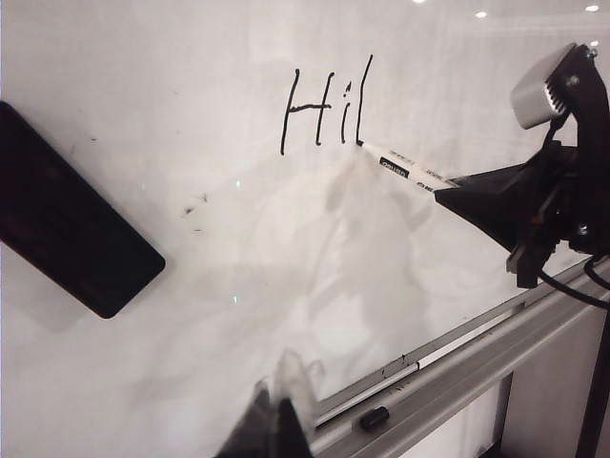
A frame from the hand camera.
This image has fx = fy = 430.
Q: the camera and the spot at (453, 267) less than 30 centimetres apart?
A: No.
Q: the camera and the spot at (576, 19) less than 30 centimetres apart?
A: No.
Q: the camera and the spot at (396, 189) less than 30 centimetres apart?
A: No.
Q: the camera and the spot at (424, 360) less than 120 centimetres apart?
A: Yes.
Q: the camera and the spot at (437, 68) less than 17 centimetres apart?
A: No.
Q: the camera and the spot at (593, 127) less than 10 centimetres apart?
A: No.
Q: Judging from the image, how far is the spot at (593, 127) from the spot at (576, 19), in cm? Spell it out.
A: Forty-five centimetres.
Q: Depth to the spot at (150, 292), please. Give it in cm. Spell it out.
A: Twenty-nine centimetres.
